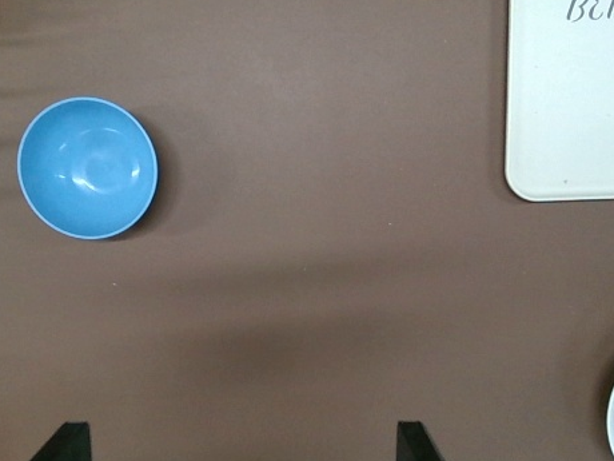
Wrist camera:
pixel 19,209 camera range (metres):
0.53
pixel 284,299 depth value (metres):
0.56
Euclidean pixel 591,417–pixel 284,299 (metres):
0.37
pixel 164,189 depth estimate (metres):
0.54
